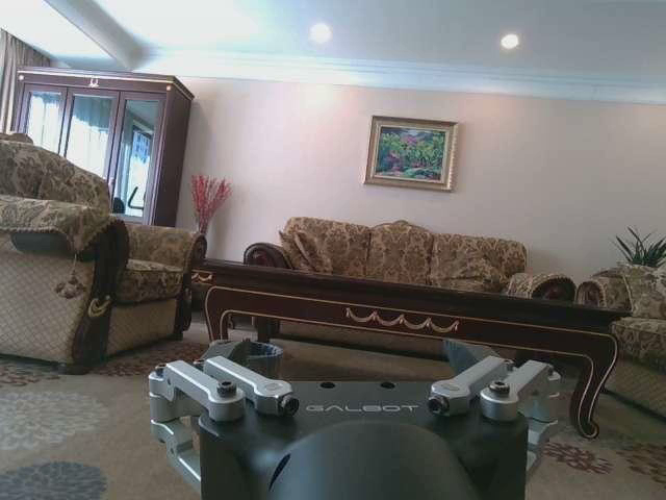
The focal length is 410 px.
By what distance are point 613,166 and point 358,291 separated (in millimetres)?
3171

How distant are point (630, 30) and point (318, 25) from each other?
2.352 meters

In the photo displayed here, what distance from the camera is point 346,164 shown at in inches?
150.44

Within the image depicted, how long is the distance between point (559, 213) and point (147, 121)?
3777 millimetres

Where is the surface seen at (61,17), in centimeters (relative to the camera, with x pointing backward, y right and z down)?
(-326.7, -215.3, -190.3)

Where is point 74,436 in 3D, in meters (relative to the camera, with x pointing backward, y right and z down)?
(-1.102, -0.694, 0.505)

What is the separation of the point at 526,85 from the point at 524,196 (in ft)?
3.341

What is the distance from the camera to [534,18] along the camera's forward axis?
296.4 cm

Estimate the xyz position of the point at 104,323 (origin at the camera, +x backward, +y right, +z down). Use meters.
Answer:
(-1.715, -0.948, 0.301)

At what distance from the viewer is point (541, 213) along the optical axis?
359.4cm

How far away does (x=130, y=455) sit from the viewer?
1042mm

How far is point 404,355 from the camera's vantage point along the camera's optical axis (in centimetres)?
281.2

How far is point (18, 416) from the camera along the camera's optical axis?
1193mm

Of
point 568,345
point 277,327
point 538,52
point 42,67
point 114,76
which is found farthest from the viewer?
point 42,67

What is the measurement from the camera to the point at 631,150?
11.605 ft

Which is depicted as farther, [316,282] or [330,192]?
[330,192]

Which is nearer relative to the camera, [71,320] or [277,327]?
[71,320]

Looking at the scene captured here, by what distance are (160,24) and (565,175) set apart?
3863mm

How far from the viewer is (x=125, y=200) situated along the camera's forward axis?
3675mm

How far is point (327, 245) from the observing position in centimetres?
345.0

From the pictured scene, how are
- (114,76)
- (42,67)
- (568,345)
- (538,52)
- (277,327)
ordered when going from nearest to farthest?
(568,345) < (277,327) < (538,52) < (114,76) < (42,67)

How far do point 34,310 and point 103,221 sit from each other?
46.3cm

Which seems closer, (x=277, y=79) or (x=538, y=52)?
(x=538, y=52)
